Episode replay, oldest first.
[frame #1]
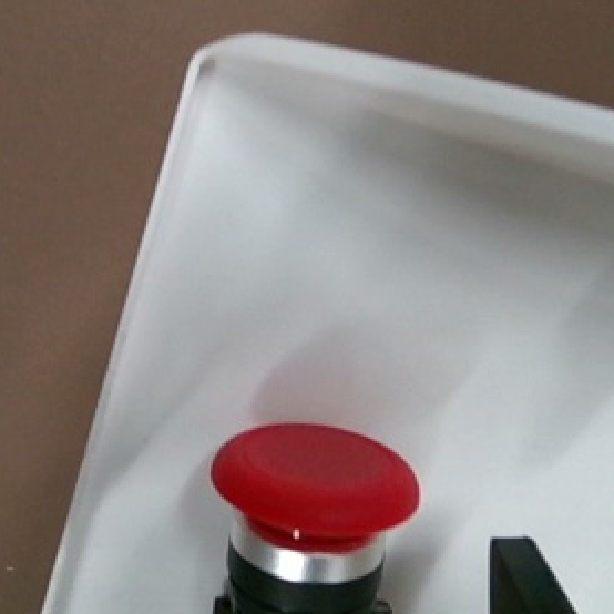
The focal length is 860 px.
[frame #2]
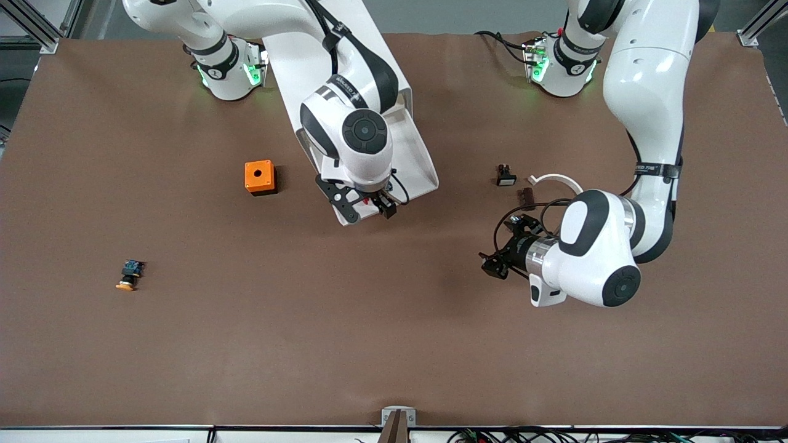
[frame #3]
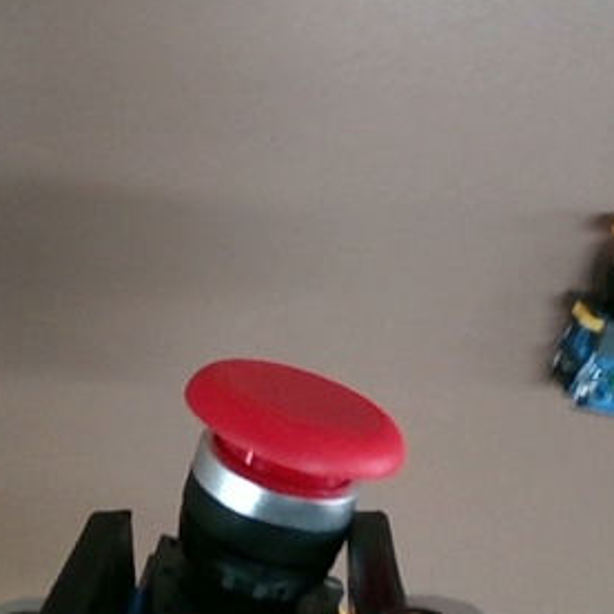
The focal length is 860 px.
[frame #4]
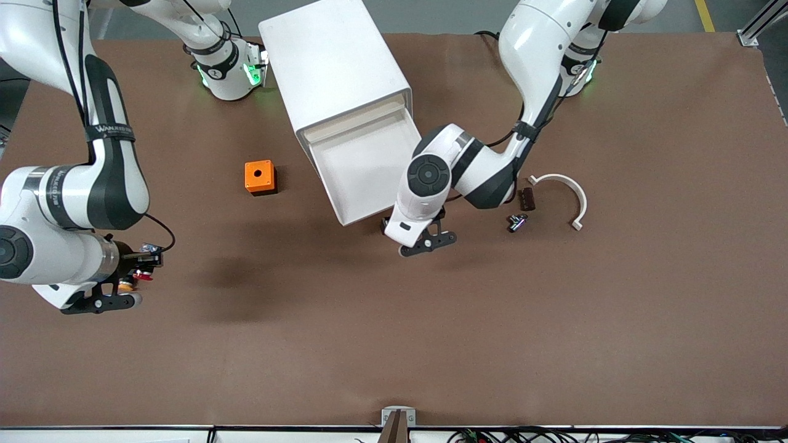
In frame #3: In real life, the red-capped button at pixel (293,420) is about 3.8 centimeters long.
